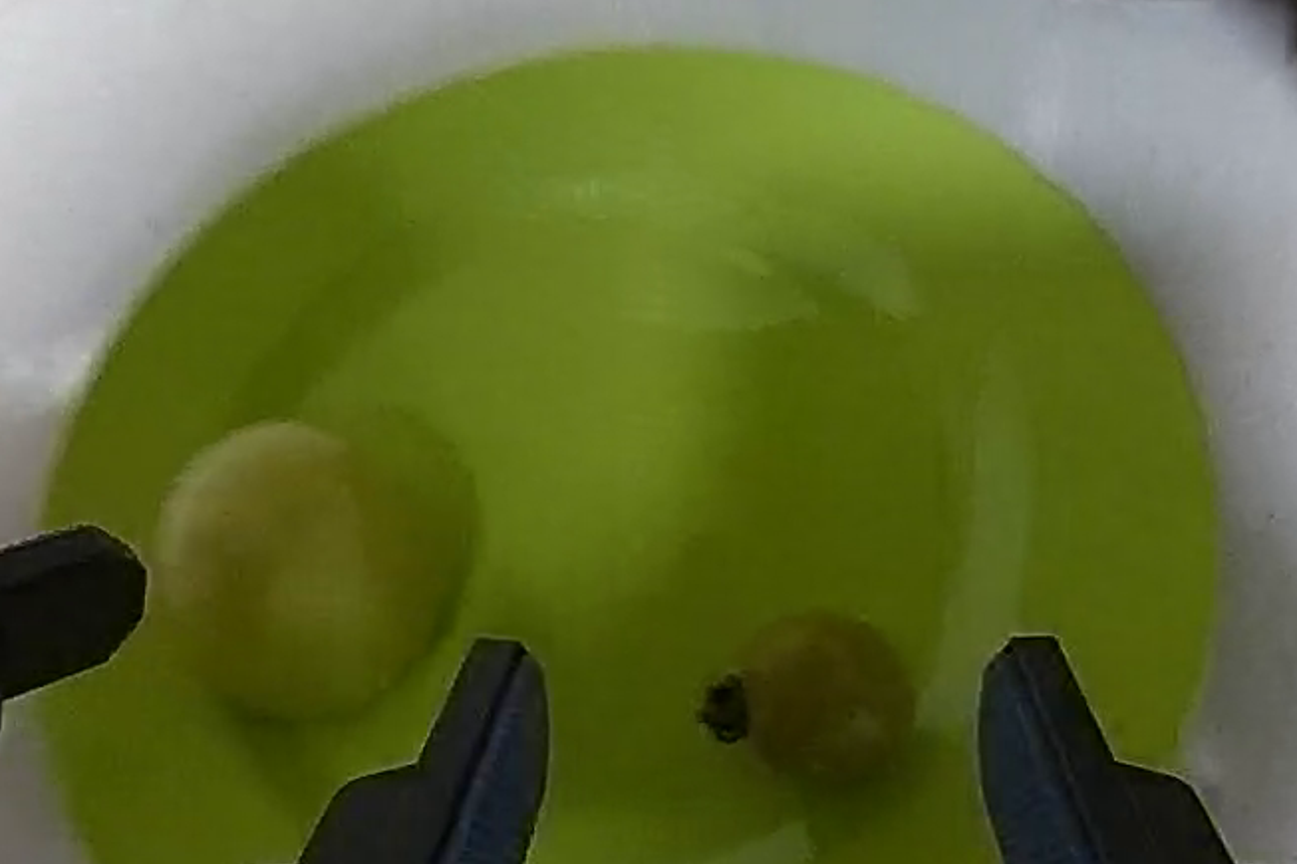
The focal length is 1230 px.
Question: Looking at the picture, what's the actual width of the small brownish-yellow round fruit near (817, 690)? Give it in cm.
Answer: The physical width of the small brownish-yellow round fruit near (817, 690) comes out to 2.9 cm.

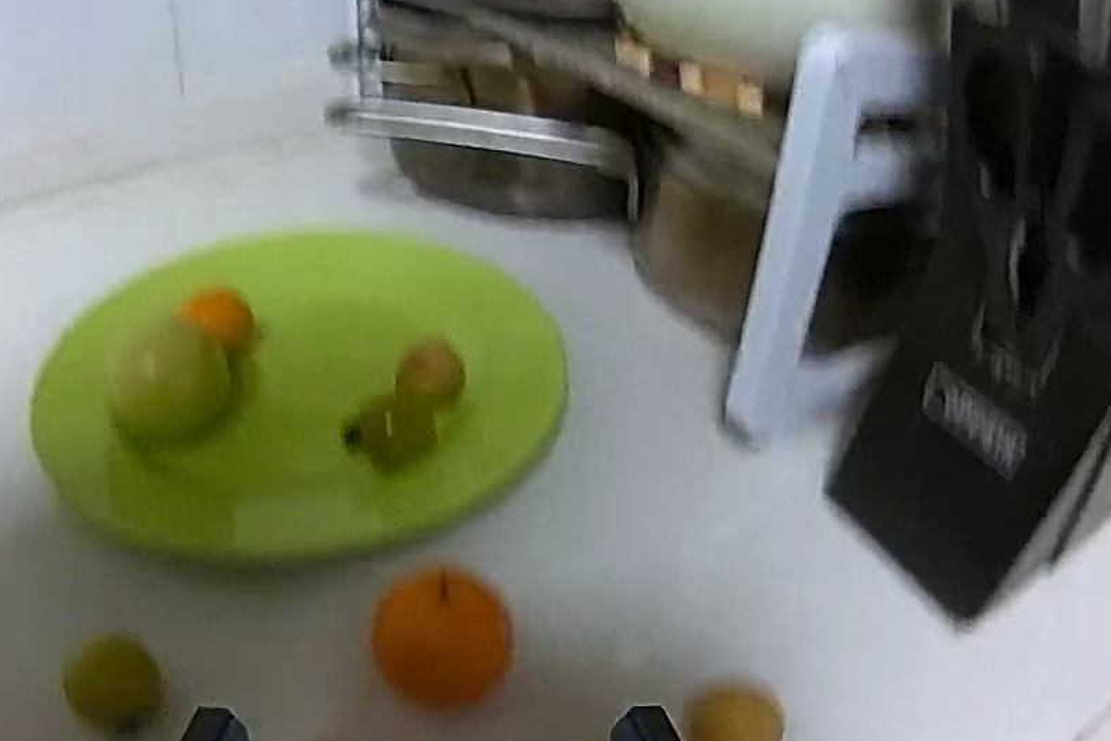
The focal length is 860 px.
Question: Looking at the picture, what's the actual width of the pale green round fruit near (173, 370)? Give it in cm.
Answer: The physical width of the pale green round fruit near (173, 370) comes out to 4.9 cm.

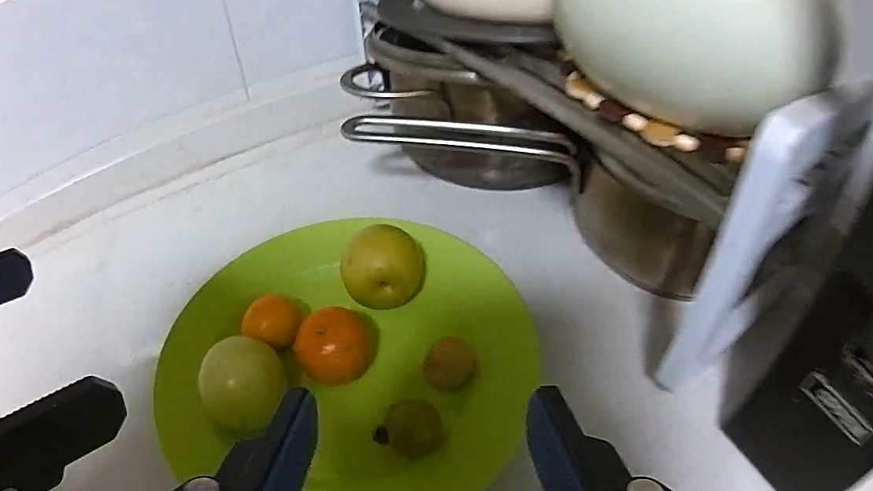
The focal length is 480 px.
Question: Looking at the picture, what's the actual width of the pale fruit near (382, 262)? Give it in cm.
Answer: The physical width of the pale fruit near (382, 262) comes out to 4.9 cm.

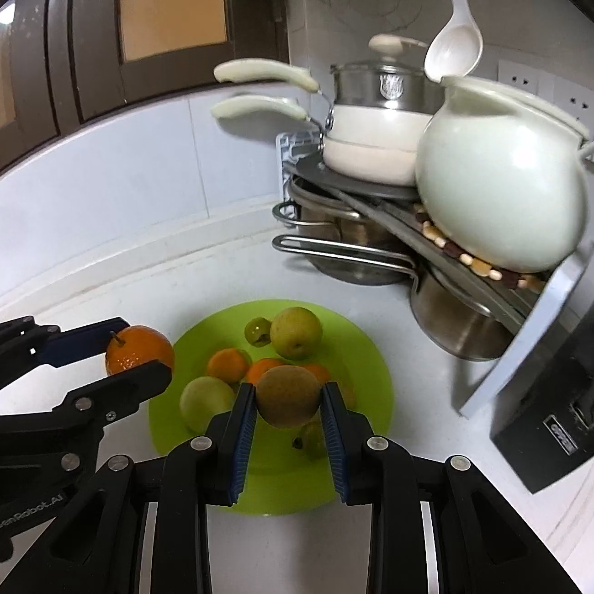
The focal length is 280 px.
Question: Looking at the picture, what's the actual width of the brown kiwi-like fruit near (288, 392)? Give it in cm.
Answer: The physical width of the brown kiwi-like fruit near (288, 392) comes out to 2.6 cm.

